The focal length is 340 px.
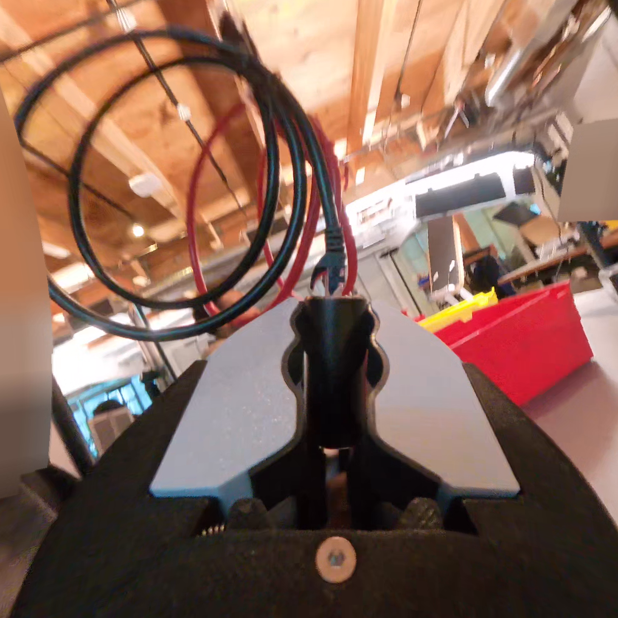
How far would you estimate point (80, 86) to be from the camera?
2779mm

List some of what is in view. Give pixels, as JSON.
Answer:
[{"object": "black ethernet cord", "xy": [175, 181]}]

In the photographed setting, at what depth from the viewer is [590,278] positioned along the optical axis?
3.83 metres

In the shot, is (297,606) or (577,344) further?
(577,344)

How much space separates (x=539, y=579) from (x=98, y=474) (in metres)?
0.08

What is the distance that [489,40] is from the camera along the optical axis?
419.9 centimetres

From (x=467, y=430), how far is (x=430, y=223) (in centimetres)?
146.6

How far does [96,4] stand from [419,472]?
3.27m

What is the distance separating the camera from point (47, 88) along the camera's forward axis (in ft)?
0.67

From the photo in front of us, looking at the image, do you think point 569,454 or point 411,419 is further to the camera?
point 569,454

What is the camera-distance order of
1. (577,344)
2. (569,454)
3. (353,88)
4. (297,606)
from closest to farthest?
1. (297,606)
2. (569,454)
3. (577,344)
4. (353,88)

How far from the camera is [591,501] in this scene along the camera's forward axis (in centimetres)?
5.6

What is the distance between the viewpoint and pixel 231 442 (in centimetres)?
7.2

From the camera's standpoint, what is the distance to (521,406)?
0.38m

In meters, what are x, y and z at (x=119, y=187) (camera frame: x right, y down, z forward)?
(-2.037, -1.297, 3.971)

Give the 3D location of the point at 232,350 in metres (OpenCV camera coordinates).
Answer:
(-0.021, 0.012, 0.099)

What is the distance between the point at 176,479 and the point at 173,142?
4244 mm

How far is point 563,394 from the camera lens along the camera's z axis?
35.4 centimetres
